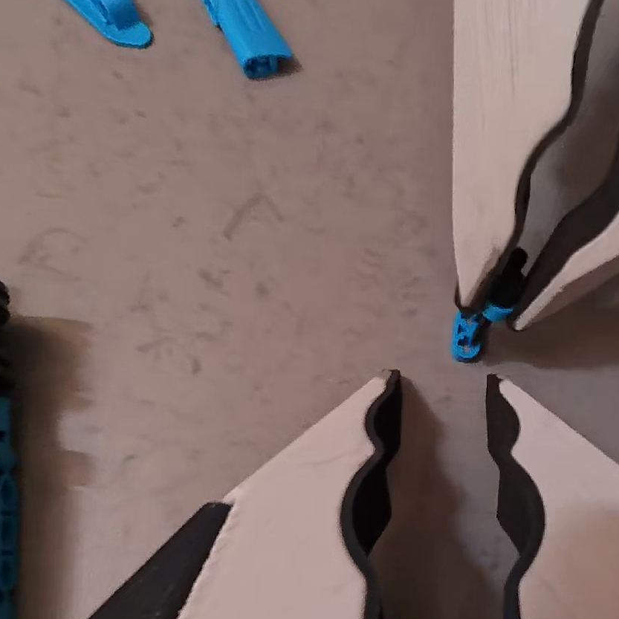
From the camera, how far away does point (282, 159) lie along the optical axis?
0.601ft

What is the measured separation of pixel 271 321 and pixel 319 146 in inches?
2.18

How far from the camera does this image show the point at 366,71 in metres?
0.198

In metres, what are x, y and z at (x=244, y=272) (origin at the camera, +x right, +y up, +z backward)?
(-0.014, 0.008, -0.167)

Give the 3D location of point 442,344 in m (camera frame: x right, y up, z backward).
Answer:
(0.037, -0.010, -0.160)

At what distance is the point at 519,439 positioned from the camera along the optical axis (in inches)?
3.94

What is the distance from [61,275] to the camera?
0.165 metres

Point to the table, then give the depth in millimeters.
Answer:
[127,187], 177 millimeters

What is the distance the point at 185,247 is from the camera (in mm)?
170

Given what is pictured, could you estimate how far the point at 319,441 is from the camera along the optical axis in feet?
0.353

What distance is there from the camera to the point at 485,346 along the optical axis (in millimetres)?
160

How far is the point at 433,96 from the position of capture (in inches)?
7.73
